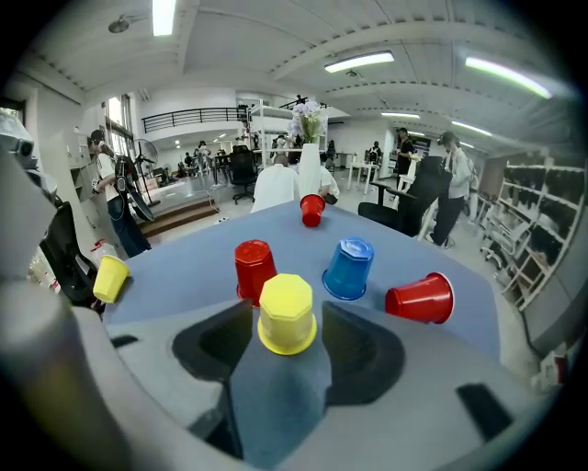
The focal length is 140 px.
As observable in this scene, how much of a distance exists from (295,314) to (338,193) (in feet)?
6.818

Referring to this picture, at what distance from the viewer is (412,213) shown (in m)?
0.903

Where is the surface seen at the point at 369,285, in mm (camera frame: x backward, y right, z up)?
(-206, 142, -86)

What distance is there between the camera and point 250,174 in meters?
2.824

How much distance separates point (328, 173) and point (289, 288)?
1858 millimetres

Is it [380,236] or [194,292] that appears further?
[380,236]

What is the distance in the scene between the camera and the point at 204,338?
0.054 meters

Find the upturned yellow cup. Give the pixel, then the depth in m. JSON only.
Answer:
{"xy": [287, 309], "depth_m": 0.107}

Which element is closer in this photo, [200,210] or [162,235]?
[162,235]

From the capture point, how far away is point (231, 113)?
510.8cm

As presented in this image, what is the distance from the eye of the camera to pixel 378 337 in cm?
5.2

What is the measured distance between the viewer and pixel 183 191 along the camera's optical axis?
9.862 ft

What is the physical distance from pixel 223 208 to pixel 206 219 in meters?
0.477

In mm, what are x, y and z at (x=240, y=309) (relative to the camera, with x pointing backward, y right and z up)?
(-81, -29, -48)

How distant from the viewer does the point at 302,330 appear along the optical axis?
0.388ft

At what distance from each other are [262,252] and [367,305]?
0.566ft

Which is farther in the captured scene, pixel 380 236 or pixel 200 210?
pixel 200 210

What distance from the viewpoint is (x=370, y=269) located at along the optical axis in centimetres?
23.7
